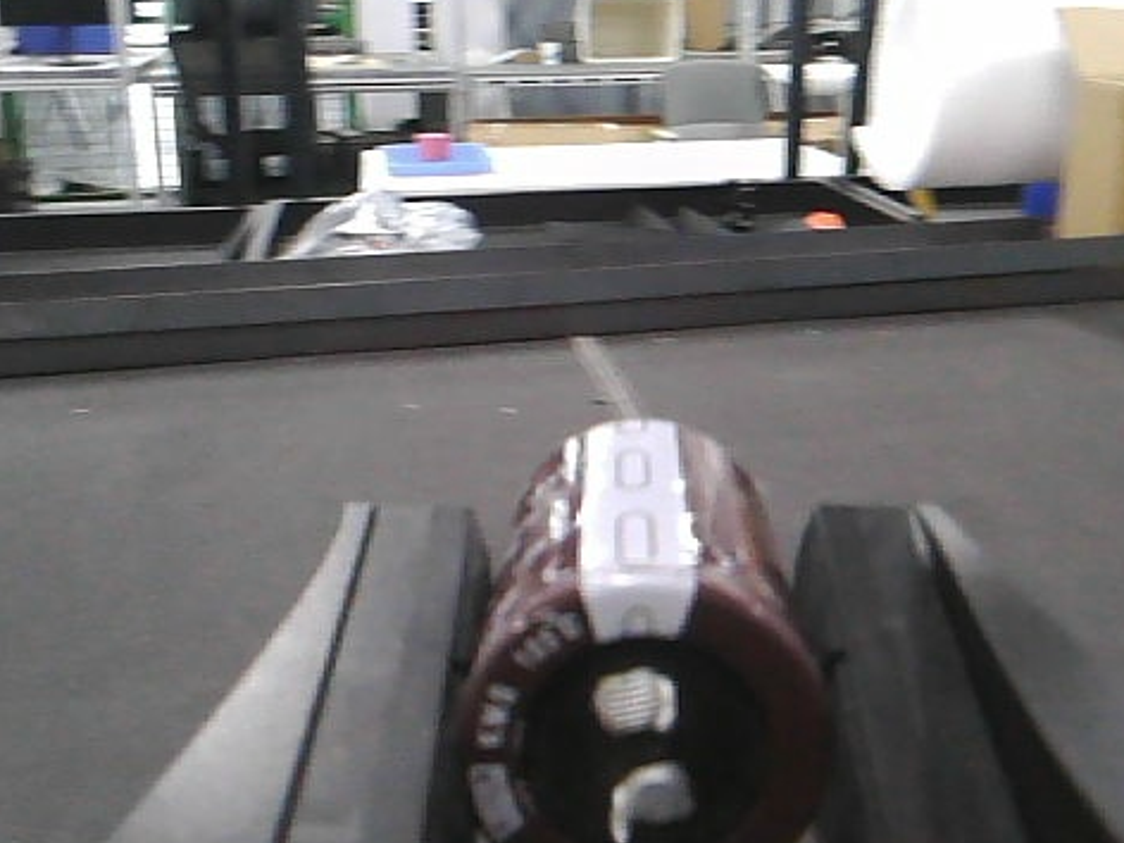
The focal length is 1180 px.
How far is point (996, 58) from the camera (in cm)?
162.1
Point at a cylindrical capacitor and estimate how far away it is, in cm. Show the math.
Pixel: (644, 713)
Endpoints: (479, 650), (806, 650)
Span in pixels = 806 - 479 = 327 px
Physical span ≈ 2.5 cm
Depth = focal length · physical span / span in pixels = 1180 · 2.5 / 327 = 9.0 cm
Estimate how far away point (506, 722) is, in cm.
8.9
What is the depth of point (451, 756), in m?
0.09
